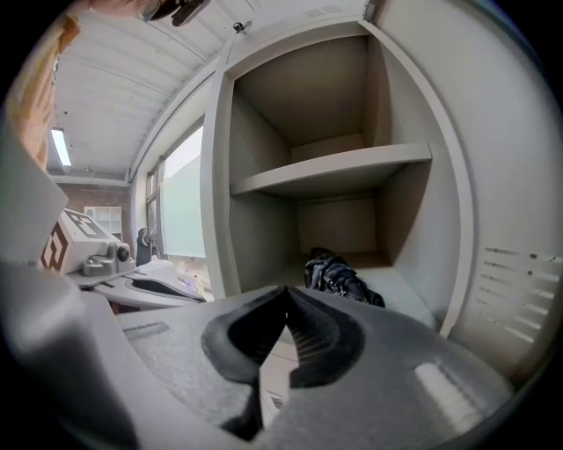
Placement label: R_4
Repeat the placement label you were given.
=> The label is R_4.
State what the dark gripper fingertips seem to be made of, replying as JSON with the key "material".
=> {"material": "rubber or flexible plastic"}
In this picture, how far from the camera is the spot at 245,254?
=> 236 mm from the camera.
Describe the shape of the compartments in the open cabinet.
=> They are box-shaped, with roughly rectangular openings.
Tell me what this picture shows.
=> A wide-angle view past a gripper's dark fingers shows an open, light-coloured cabinet with a crumpled black item on its lower level, beside a room with a window.
